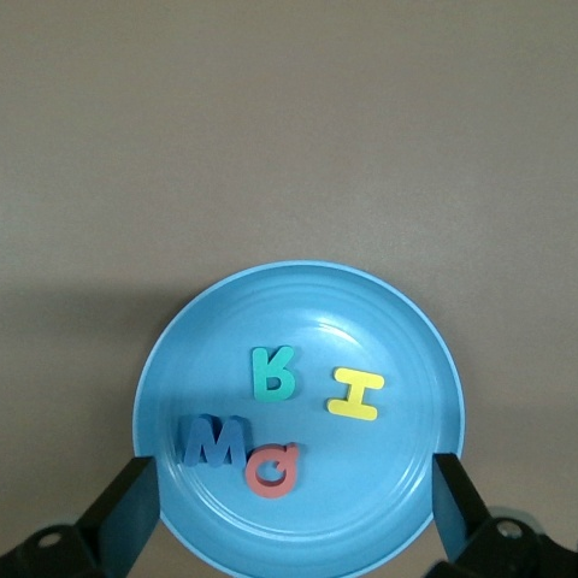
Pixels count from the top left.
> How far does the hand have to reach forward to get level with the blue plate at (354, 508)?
Roughly 12.2 cm.
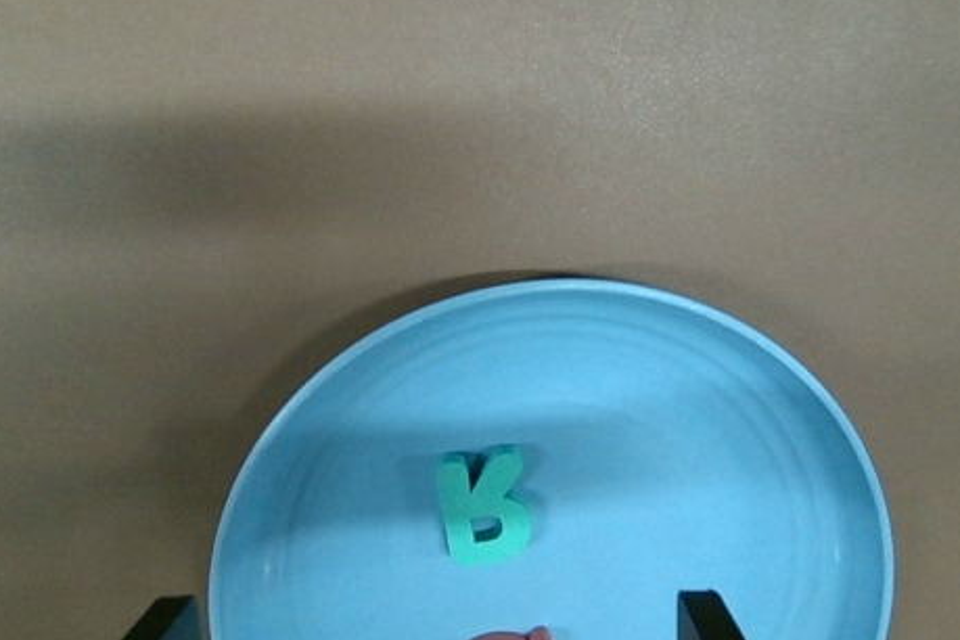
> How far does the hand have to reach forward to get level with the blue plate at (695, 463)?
Roughly 8.2 cm.
